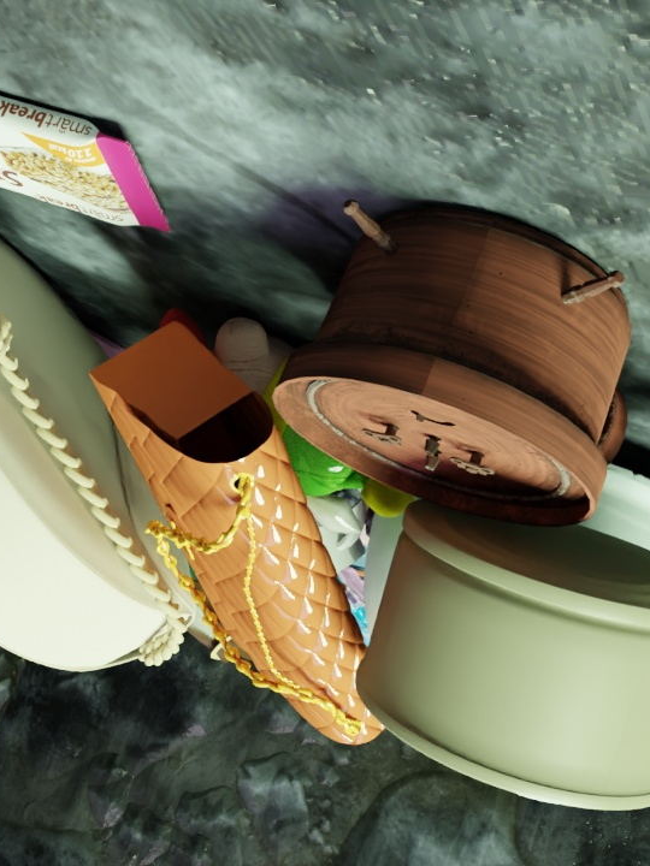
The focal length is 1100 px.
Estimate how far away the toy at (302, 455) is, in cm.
55.1
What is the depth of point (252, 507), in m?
0.44
